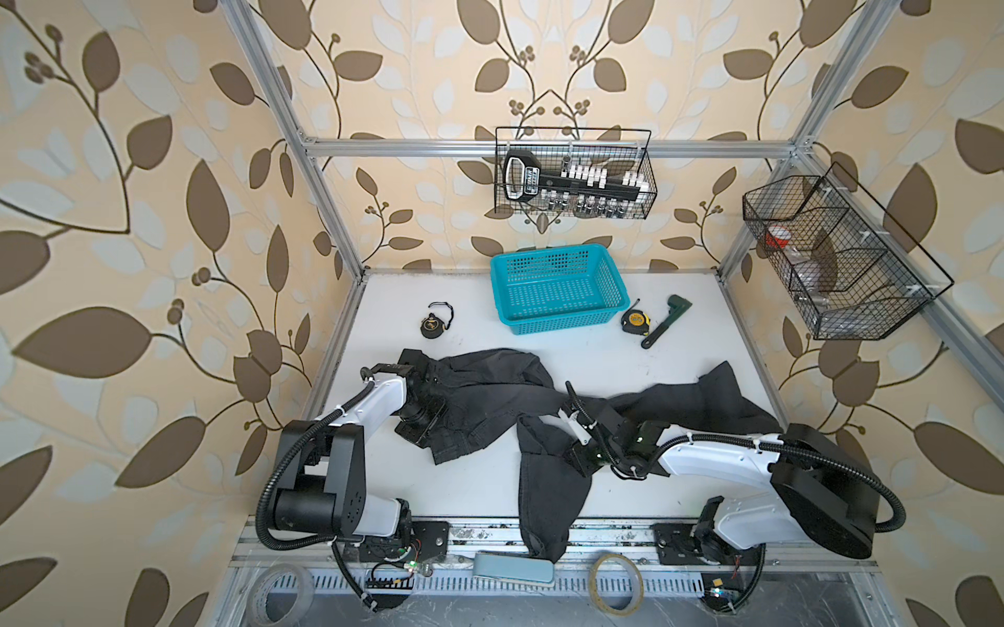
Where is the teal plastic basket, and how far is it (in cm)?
(559, 288), 119.2 cm
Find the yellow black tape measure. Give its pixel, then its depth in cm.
(635, 321), 107.5 cm
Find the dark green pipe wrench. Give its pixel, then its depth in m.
(678, 305), 1.125 m
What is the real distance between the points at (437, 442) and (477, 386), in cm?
15.0
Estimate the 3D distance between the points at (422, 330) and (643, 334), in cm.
61.2
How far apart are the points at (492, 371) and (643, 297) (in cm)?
53.7
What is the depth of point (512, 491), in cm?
81.9
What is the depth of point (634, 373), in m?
1.02
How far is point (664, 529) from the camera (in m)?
0.77
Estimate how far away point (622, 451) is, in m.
0.67
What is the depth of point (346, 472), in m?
0.44
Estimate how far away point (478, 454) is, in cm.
86.4
